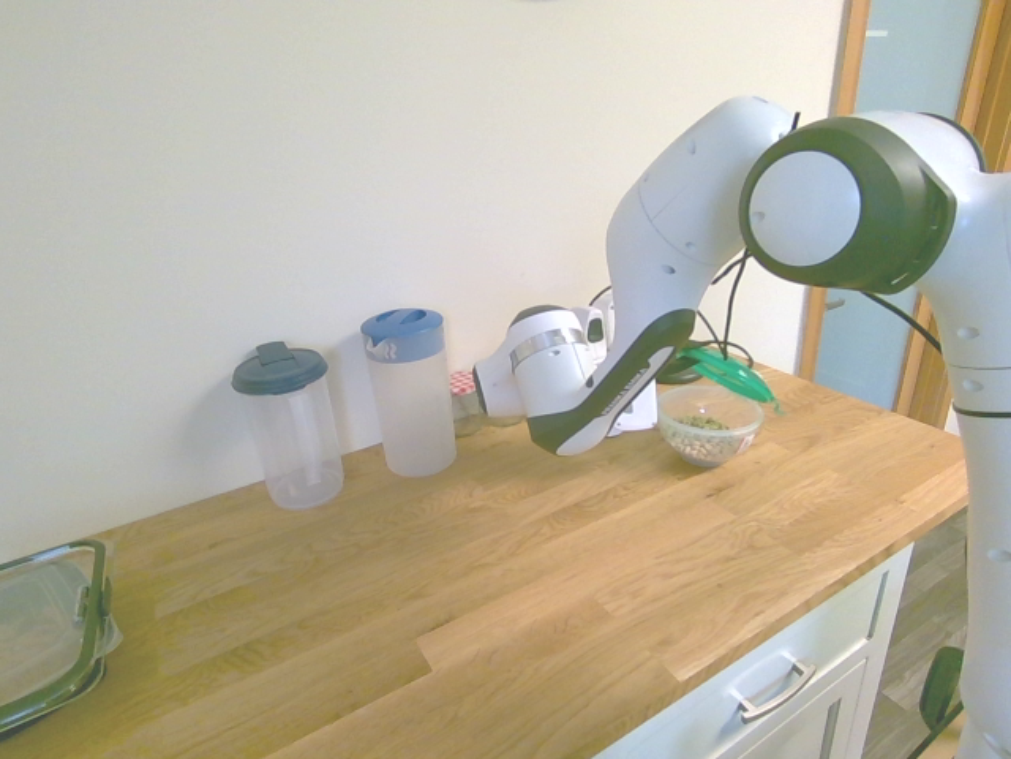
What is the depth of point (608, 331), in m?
0.830
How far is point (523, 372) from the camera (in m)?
0.729
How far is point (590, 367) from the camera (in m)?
0.713
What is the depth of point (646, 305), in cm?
55.9
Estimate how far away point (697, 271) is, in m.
0.534
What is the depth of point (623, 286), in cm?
56.7
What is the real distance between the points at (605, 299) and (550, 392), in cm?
20.6
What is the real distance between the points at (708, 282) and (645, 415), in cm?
35.7
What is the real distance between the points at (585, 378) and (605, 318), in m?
0.155
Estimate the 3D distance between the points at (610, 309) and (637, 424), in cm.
17.5
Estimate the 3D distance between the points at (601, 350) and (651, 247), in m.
0.303
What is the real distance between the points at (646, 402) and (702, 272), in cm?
37.0
